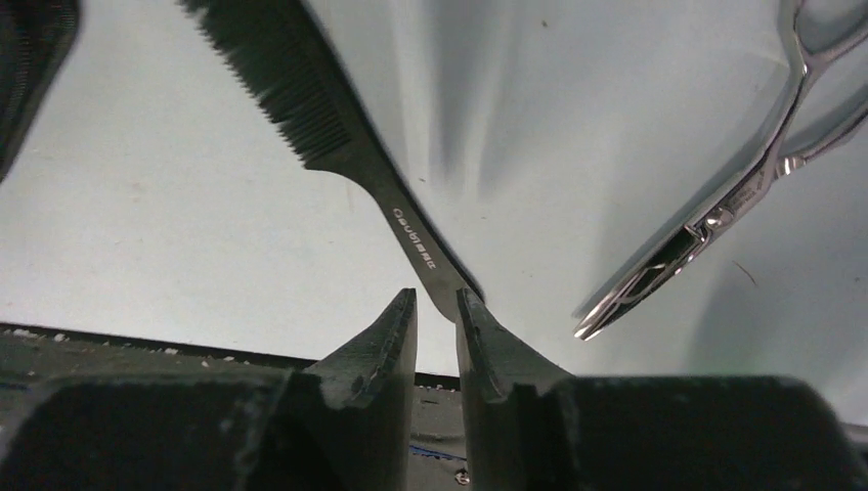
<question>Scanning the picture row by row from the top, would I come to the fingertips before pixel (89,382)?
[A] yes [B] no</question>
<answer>A</answer>
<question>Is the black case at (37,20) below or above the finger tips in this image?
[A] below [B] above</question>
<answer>B</answer>
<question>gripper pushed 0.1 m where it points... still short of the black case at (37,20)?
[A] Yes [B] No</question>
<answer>B</answer>
